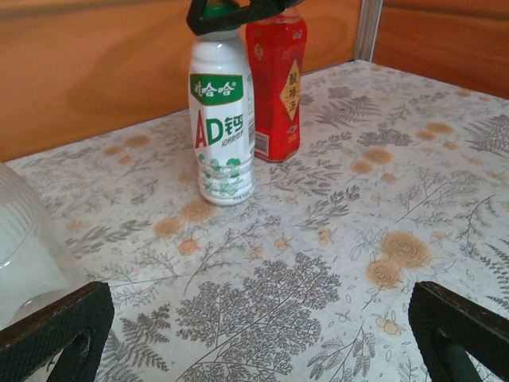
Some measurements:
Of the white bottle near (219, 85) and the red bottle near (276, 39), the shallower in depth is the white bottle.
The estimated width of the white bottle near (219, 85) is 0.062 metres.
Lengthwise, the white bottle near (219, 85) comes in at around 0.175 metres.
